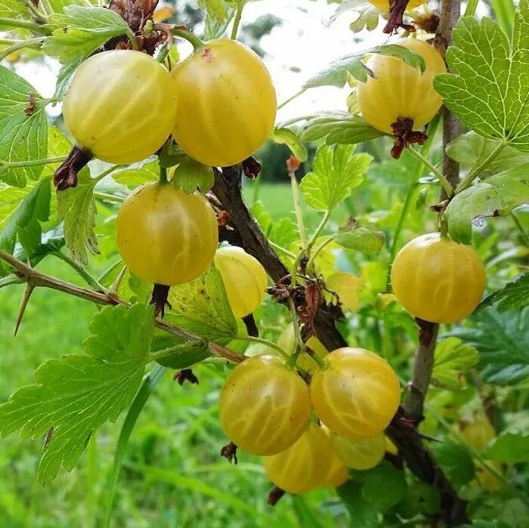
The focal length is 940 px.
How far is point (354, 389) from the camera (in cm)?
18.7
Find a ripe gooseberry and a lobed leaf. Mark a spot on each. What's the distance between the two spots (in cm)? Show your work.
Ripe gooseberry: at (224, 103), depth ≈ 16.3 cm
Lobed leaf: at (358, 66), depth ≈ 18.0 cm
Gap across the image ≈ 2.7 cm
Depth gap = 18.0 - 16.3 = 1.7 cm
Total distance = sqrt(gap across the image^2 + depth gap^2) = sqrt(2.7^2 + 1.7^2) = 3.2 cm
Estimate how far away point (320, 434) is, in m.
0.22
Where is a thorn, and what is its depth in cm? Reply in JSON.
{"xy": [23, 305], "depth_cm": 18.5}
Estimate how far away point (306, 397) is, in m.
0.19
